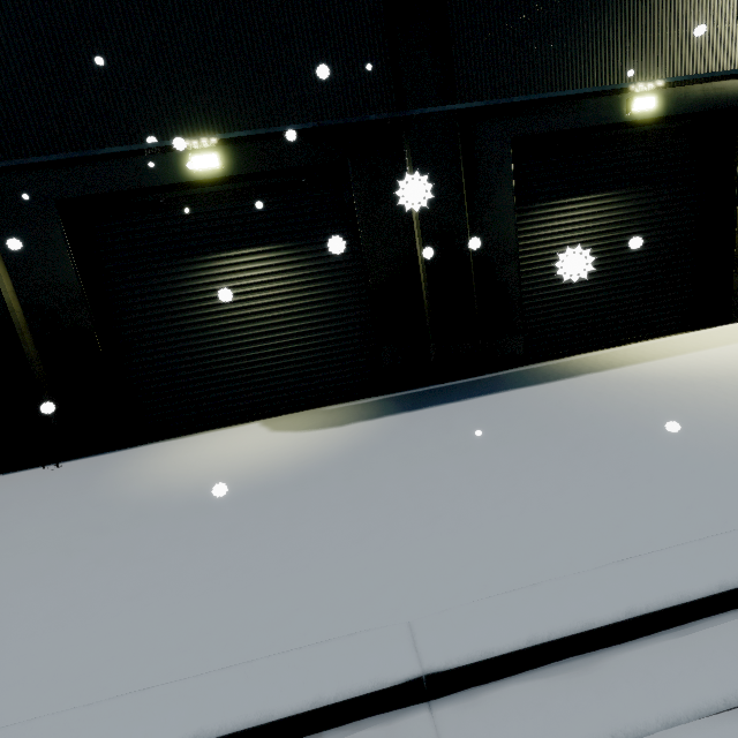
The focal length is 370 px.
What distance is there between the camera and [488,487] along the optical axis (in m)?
3.74

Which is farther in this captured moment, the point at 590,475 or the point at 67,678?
the point at 590,475

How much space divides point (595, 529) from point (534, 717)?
1473 mm

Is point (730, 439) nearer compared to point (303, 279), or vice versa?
point (730, 439)

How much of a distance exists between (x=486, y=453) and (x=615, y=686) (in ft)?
8.12

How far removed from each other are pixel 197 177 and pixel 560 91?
6569 mm

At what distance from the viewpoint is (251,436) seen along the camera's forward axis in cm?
633

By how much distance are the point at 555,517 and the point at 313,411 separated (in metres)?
4.80

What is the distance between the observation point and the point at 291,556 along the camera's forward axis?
10.6ft

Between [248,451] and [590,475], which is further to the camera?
[248,451]

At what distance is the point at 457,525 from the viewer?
3273mm

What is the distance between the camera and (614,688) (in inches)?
80.3

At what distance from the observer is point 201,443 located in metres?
6.42

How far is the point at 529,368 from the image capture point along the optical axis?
7469 mm

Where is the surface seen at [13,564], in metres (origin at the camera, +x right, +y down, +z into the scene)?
(-3.69, 2.03, 3.83)

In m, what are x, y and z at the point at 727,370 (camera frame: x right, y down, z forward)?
(5.51, 0.03, 5.68)

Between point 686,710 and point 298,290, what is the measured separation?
22.8ft

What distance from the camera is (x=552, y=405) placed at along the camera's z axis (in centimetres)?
549

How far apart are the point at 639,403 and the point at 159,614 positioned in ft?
19.5

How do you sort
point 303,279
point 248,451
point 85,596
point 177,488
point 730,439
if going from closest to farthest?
point 85,596 < point 730,439 < point 177,488 < point 248,451 < point 303,279

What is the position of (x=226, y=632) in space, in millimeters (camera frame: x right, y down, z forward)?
(-1004, 1858, 2602)

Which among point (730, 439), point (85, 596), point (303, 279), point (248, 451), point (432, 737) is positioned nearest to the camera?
point (432, 737)

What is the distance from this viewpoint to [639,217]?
790 cm
